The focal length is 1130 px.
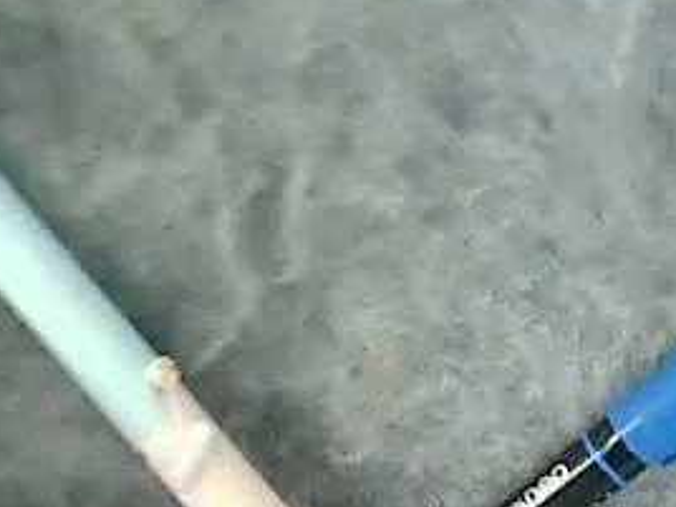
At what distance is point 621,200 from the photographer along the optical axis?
185 millimetres

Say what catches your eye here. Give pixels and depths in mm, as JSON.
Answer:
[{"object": "pale teal-and-cream pen", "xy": [49, 271], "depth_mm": 203}]

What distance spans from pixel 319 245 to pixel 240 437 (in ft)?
0.121

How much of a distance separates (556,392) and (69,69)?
0.099 m

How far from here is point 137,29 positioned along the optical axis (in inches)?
8.14

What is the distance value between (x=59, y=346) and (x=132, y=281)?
0.055 feet

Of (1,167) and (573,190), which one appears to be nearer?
(573,190)

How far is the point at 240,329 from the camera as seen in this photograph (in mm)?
204

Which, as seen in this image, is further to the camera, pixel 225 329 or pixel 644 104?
pixel 225 329

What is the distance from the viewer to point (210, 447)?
19.3cm

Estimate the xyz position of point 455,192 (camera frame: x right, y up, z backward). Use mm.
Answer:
(19, 10, -193)

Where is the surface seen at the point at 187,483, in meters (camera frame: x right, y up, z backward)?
(-0.024, -0.038, -0.191)

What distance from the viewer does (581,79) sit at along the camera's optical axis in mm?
186

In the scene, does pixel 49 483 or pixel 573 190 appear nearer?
pixel 573 190

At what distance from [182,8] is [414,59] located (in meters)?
0.040

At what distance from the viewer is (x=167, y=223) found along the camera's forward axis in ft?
0.677

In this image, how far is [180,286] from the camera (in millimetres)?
206

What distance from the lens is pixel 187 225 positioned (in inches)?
8.09
